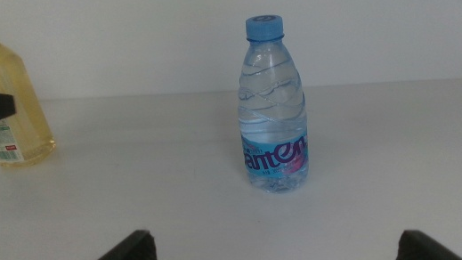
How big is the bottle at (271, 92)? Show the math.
Physical size ≈ 16.9 cm
Edge pixels: (269, 15), (275, 192)
Size in pixels = √((275 - 269)² + (192 - 15)²) = 177 px
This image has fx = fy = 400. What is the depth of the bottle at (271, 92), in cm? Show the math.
Depth = focal length · physical size / size in pixels = 400 · 16.9 / 177 = 38.2 cm
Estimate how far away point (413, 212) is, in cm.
36.5
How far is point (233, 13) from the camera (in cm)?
59.1
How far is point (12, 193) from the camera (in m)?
0.46
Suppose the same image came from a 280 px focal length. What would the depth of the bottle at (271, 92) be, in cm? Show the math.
Depth = focal length · physical size / size in pixels = 280 · 16.9 / 177 = 26.7 cm
